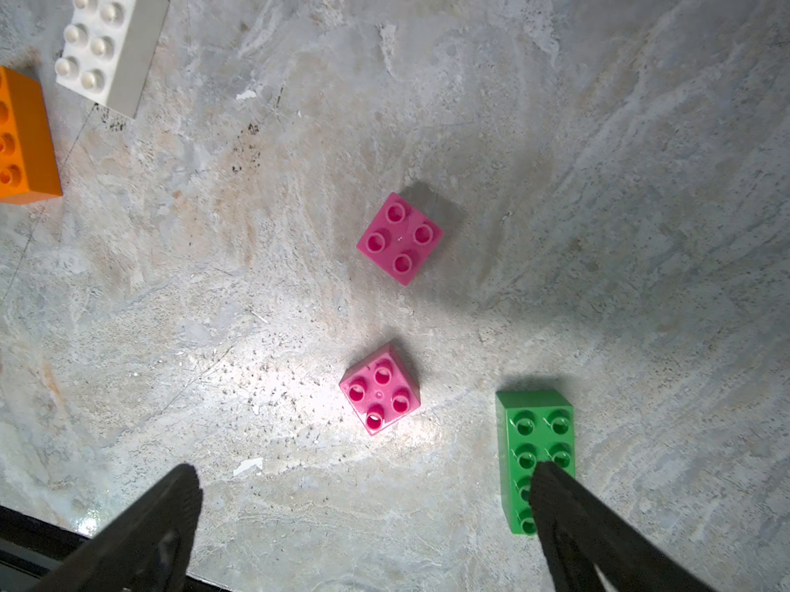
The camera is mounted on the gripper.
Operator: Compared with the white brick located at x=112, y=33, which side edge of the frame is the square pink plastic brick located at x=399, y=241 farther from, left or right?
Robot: left
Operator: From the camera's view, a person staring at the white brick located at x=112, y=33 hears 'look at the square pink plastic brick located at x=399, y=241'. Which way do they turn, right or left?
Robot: right
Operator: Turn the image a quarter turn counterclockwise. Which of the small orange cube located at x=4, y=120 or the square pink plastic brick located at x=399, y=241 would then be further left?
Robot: the small orange cube
